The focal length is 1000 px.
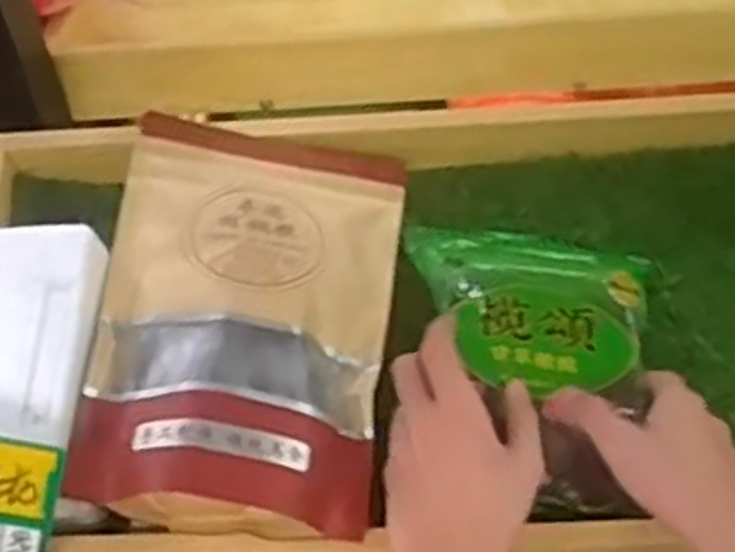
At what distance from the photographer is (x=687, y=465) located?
548 mm

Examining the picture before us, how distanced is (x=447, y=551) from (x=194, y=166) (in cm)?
31.9

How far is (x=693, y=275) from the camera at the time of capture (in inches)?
28.42

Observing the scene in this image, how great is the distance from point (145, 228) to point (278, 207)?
0.09 metres

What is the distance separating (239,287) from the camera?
630 millimetres

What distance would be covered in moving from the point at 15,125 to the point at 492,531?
0.47 meters

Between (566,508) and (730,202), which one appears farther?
(730,202)

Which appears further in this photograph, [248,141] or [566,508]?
[248,141]

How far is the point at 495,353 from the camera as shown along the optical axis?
2.101ft

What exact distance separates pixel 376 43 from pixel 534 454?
407 mm

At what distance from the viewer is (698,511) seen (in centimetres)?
52.6

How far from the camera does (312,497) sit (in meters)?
0.57

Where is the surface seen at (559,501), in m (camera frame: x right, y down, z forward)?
(0.116, 0.137, 0.610)

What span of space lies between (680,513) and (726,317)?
8.36 inches

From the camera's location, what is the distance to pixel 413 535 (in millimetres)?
574

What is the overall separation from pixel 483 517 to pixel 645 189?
0.30 m

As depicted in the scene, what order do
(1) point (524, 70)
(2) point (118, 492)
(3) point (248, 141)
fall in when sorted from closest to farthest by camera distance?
(2) point (118, 492), (3) point (248, 141), (1) point (524, 70)

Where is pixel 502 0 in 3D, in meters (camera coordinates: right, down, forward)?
(0.133, -0.271, 0.996)

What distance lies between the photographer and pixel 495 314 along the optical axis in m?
0.66

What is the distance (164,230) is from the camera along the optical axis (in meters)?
0.66

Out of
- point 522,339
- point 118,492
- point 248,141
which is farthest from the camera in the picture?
point 248,141

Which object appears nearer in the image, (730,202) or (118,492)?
(118,492)

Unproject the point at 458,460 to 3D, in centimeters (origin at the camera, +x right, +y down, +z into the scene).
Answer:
(5.2, 10.6, 57.7)
